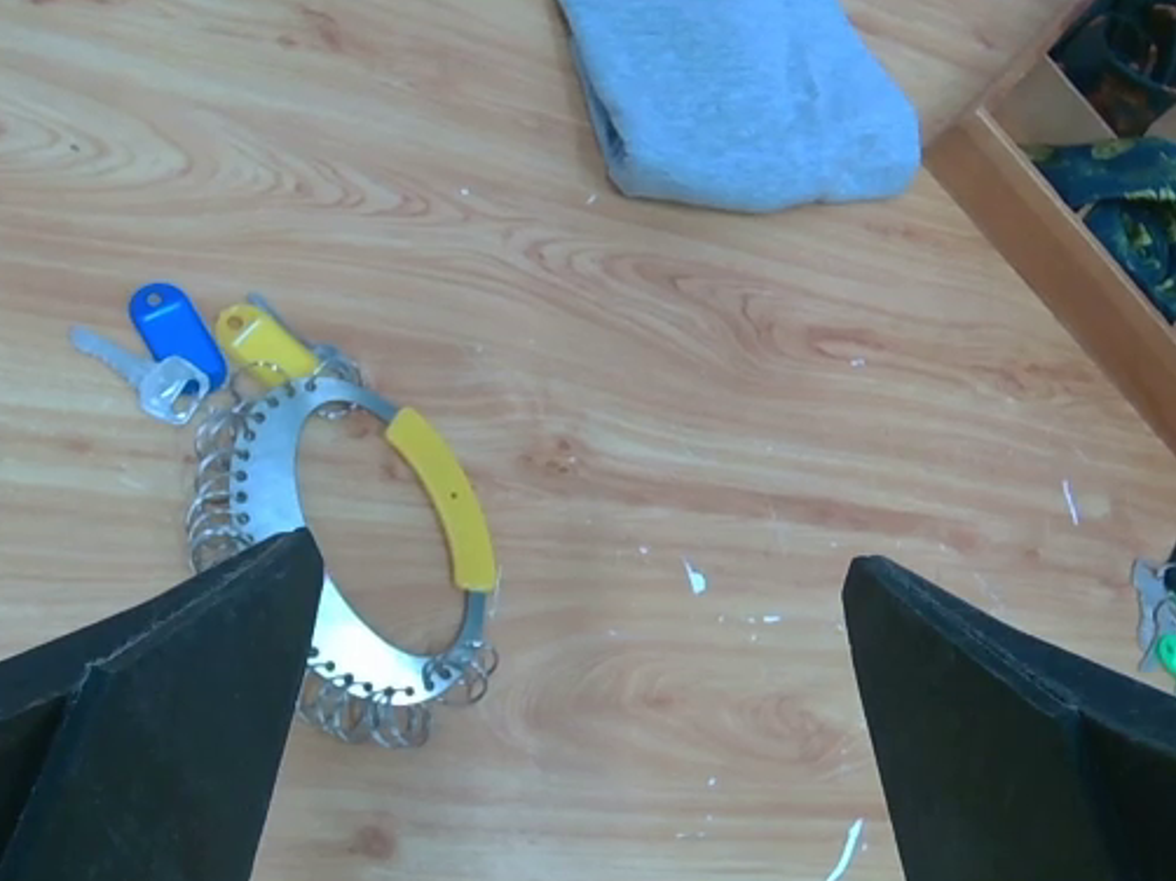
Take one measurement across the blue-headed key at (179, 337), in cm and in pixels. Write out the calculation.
True size ≈ 2.4 cm
Endpoints: (150, 355), (204, 323)
Size in pixels = sqrt((204 - 150)^2 + (355 - 323)^2) = 63 px
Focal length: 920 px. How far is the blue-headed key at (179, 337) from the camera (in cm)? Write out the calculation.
Distance = focal length * true size / size in pixels = 920 * 2.4 / 63 = 35.0 cm
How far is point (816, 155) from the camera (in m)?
0.477
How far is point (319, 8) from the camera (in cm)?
42.1
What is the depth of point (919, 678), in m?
0.117
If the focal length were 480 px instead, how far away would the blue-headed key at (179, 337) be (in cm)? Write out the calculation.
Distance = focal length * true size / size in pixels = 480 * 2.4 / 63 = 18.3 cm
